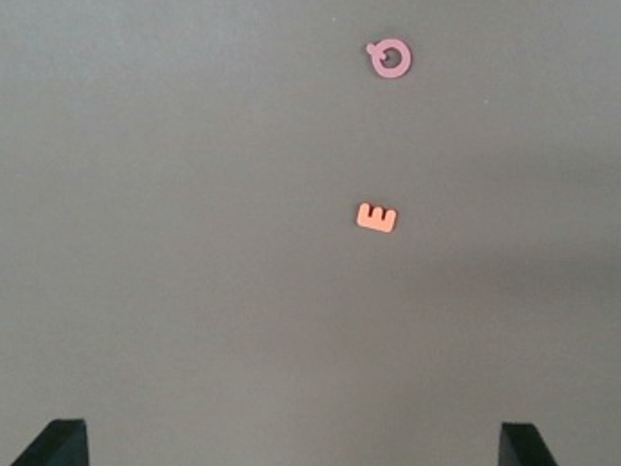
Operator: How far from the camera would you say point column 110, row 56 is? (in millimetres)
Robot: Depth: 605 millimetres.
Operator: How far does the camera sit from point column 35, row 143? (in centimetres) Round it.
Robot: Roughly 63 centimetres.
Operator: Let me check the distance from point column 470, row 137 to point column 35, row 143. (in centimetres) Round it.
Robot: 39 centimetres
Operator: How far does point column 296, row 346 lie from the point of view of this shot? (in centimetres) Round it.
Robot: I'd estimate 65 centimetres.
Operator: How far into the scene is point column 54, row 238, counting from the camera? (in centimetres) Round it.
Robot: 65 centimetres or so.
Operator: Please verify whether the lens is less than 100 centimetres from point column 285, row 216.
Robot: yes
